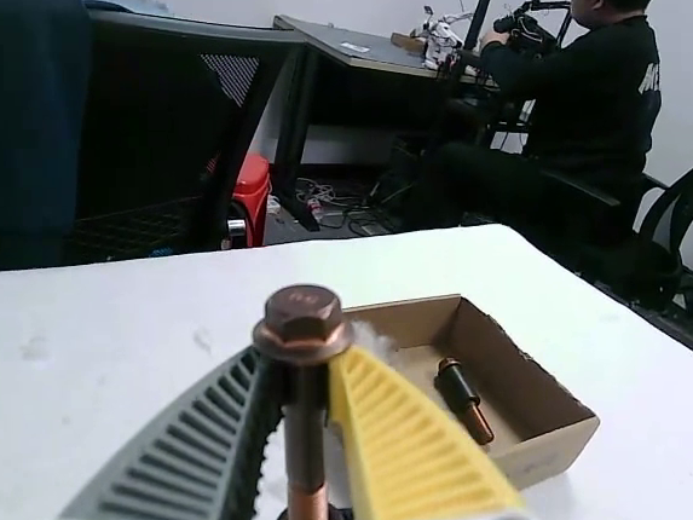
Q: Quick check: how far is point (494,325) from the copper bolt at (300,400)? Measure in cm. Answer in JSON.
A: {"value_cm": 32.6}
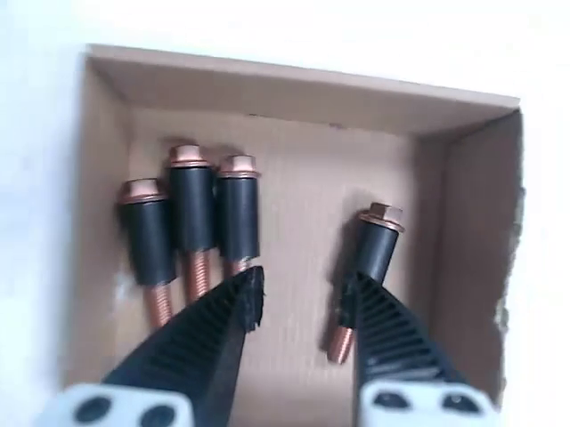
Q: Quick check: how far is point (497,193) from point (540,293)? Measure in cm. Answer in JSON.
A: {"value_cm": 7.2}
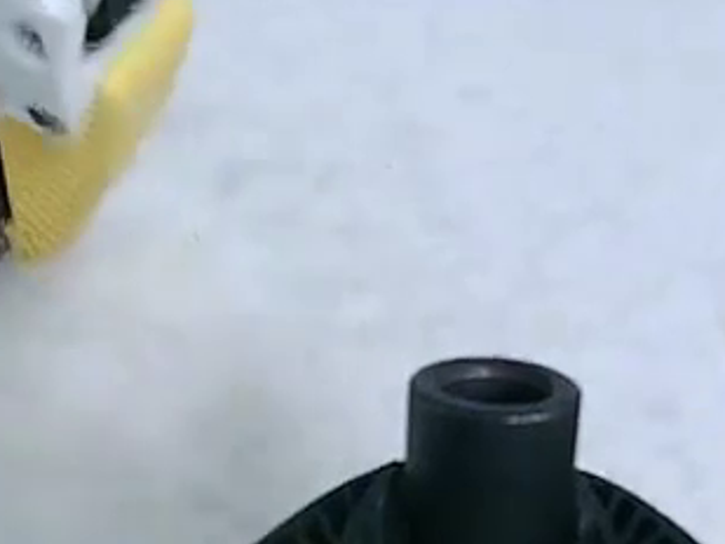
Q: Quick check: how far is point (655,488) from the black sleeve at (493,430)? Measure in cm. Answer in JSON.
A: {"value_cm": 10.5}
